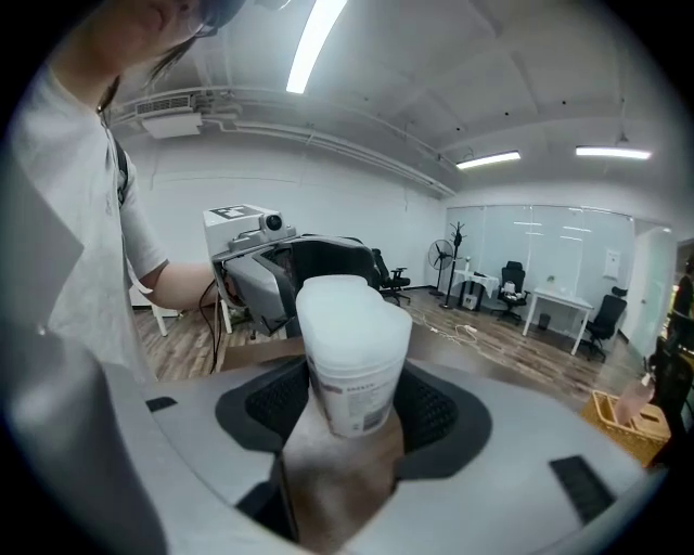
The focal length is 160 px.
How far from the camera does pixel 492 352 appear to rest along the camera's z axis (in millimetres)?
1537

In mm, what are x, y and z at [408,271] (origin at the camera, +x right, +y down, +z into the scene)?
(1423, -171, 3940)

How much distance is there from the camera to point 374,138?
2615 mm

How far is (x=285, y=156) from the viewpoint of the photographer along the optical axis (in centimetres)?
226.7

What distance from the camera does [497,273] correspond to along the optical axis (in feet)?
9.296

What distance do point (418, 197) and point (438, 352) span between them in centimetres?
411.1

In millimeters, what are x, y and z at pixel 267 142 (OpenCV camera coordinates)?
(-1383, -2249, 2068)

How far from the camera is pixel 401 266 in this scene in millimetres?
3808

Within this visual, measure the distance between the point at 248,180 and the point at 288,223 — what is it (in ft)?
3.202

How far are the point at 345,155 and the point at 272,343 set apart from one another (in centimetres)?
338.0

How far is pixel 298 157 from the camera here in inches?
93.01

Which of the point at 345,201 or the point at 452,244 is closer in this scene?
the point at 345,201

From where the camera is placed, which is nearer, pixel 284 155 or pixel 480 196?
pixel 284 155

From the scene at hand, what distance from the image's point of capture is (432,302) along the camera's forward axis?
10.808ft

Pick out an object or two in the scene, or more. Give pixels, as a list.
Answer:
- lid (348,309)

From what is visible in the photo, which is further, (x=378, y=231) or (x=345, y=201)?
(x=378, y=231)

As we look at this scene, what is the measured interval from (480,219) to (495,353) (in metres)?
3.055

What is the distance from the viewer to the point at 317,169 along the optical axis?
2.547 meters
